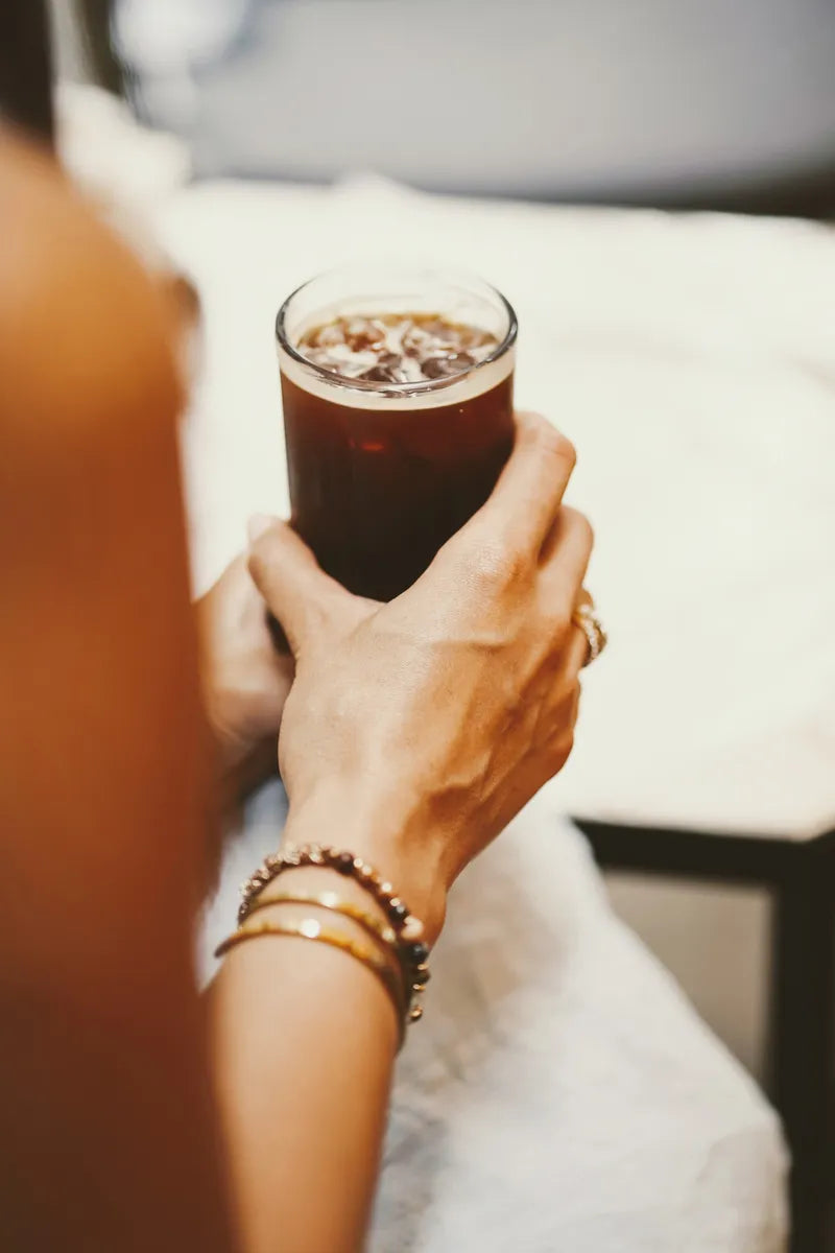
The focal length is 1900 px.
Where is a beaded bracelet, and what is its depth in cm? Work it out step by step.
Position in the image: (374, 888)
Edge pixels: (270, 854), (428, 954)
Span in pixels = √((428 − 270)² + (954 − 854)²) = 187 px
Actual span ≈ 5.6 cm
Distance = focal length × actual span ÷ span in pixels = 1900 × 5.6 ÷ 187 = 56.9 cm
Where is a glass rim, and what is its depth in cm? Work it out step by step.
Position in the image: (394, 386)
Edge pixels: (278, 346), (516, 336)
Span in pixels = √((516 − 278)² + (346 − 336)²) = 238 px
Actual span ≈ 8.1 cm
Distance = focal length × actual span ÷ span in pixels = 1900 × 8.1 ÷ 238 = 64.7 cm
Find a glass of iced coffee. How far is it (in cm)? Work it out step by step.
Position in the image: (394, 416)
Edge pixels: (368, 594), (411, 270)
Span in pixels = √((411 − 368)² + (594 − 270)²) = 327 px
Actual span ≈ 11.6 cm
Distance = focal length × actual span ÷ span in pixels = 1900 × 11.6 ÷ 327 = 67.4 cm
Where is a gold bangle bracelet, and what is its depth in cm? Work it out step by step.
Position in the image: (334, 941)
Edge pixels: (239, 928), (402, 989)
Span in pixels = √((402 − 239)² + (989 − 928)²) = 174 px
Actual span ≈ 5.1 cm
Distance = focal length × actual span ÷ span in pixels = 1900 × 5.1 ÷ 174 = 55.7 cm
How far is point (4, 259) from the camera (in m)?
0.37
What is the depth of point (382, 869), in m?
0.58
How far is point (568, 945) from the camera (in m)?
0.74
